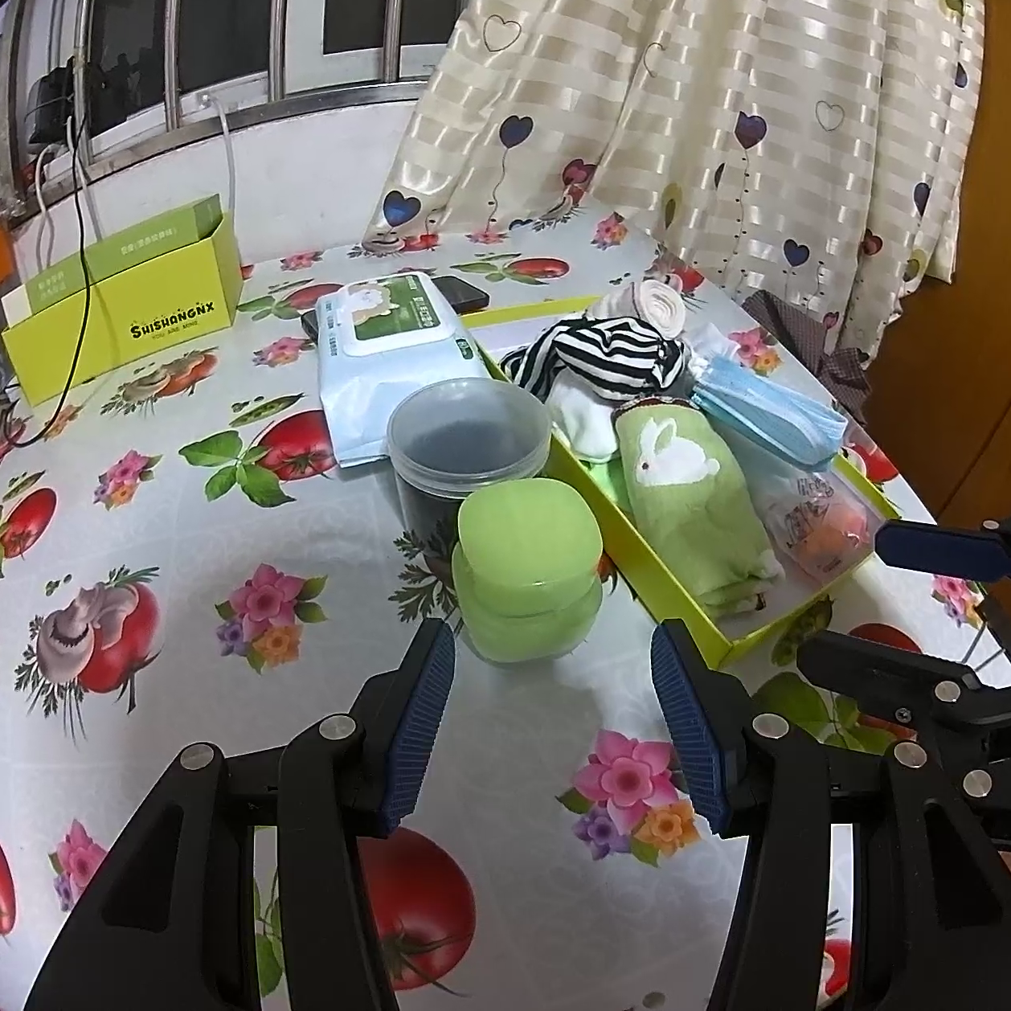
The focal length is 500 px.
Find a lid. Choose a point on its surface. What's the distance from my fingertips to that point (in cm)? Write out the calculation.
Where the fingertips would meet: at (547, 634), depth ≈ 13.1 cm
Lid: at (526, 537), depth ≈ 16.5 cm
Ahead = object depth - fingertip depth = 16.5 - 13.1 = 3.4 cm
Right of the fingertips ≈ -0.7 cm
Down from the fingertips ≈ -2.4 cm
Straight-line distance = √(ahead² + right² + down²) = √(3.4² + (-0.7)² + (-2.4)²) = 4.2 cm
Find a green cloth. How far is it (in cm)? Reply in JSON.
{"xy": [687, 490], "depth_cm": 22.5}
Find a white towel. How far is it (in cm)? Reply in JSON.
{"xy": [652, 301], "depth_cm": 30.1}
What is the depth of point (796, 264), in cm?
71.0
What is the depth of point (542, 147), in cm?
49.0
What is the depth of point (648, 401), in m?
0.246
